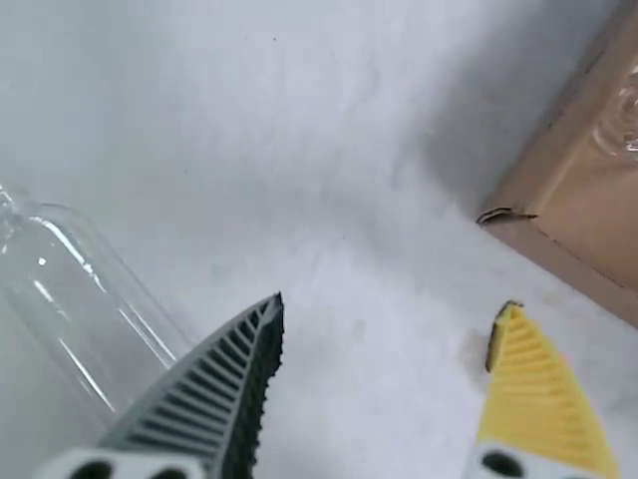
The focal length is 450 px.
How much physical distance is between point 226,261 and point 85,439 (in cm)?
9.3

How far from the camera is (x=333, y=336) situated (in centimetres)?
17.5

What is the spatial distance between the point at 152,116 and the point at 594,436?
165mm

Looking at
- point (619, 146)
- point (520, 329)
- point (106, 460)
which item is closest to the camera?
point (106, 460)

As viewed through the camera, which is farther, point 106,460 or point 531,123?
point 531,123

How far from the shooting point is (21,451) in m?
0.184

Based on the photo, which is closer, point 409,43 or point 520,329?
point 520,329

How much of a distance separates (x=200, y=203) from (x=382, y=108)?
0.254ft

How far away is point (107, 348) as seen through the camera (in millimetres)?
179

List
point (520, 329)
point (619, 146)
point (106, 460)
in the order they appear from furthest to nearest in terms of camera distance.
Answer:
point (619, 146) > point (520, 329) > point (106, 460)

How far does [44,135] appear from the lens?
174mm

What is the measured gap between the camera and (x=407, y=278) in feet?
0.564

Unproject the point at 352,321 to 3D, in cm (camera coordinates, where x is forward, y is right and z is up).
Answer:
(17.4, 1.6, -3.3)

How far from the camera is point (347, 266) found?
0.173m

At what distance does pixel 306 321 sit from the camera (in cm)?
17.5

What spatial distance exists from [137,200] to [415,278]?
0.111m

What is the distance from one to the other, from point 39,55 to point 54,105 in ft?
0.064

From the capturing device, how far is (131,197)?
6.89 inches

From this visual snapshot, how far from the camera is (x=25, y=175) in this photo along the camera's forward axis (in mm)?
176

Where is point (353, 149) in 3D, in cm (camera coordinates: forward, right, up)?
(17.0, 1.6, 3.3)

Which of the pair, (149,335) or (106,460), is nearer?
(106,460)

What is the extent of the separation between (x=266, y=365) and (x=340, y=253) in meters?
0.071

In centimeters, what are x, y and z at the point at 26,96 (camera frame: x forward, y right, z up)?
(17.4, -10.9, 5.4)
